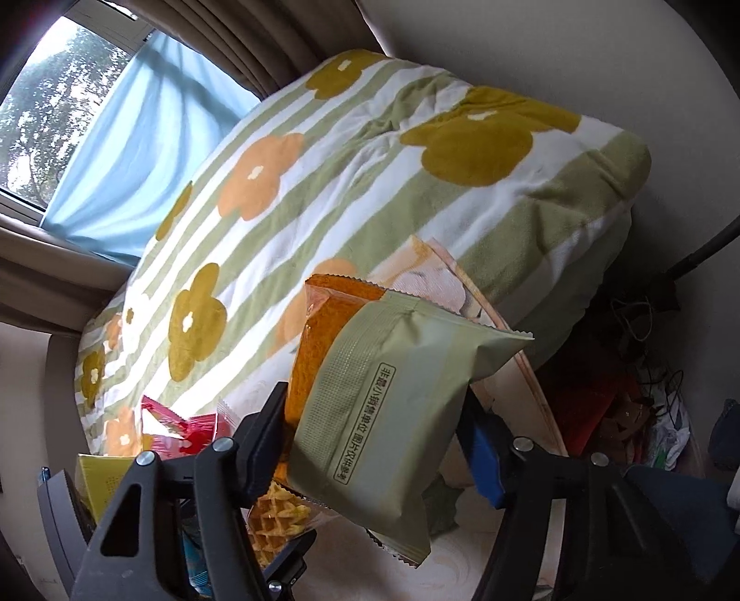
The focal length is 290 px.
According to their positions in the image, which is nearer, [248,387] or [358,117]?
[248,387]

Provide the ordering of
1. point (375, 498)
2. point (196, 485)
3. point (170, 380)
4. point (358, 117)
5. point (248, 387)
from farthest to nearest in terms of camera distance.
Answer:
1. point (170, 380)
2. point (358, 117)
3. point (248, 387)
4. point (375, 498)
5. point (196, 485)

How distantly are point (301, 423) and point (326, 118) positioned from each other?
2.170ft

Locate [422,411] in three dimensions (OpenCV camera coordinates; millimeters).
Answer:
(16, 29, 82)

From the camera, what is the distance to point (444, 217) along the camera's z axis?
1.016 feet

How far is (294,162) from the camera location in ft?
1.77

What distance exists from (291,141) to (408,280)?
23.26 inches

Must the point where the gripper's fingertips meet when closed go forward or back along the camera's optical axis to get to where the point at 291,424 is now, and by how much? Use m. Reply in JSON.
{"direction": "back", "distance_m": 0.036}

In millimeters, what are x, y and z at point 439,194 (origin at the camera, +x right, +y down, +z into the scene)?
(84, -148, 319)

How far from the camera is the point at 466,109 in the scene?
35.5 cm

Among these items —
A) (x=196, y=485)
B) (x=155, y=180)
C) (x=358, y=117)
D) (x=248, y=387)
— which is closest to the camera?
(x=196, y=485)

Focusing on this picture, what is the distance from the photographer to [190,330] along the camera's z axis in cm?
56.8

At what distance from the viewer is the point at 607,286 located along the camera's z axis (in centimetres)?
40.8

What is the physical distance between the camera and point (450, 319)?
0.331 ft

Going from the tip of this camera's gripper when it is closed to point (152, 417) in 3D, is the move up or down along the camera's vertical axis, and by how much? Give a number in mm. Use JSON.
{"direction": "down", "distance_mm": 66}

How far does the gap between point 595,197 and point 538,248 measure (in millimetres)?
102

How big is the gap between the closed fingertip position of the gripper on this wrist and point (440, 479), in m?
0.07

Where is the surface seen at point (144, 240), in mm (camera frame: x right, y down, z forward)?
(-1095, -364, 1019)

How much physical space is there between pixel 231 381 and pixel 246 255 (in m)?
0.26

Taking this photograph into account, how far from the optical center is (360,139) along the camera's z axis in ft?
1.55

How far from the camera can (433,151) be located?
0.34 m

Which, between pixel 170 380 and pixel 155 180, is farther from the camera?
pixel 155 180

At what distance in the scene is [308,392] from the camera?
93mm

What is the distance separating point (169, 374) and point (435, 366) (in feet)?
2.44

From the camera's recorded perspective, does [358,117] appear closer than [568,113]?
No

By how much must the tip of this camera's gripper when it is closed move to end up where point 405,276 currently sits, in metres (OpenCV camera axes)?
(0.021, -0.061, 0.046)

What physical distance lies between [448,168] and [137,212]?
133.8cm
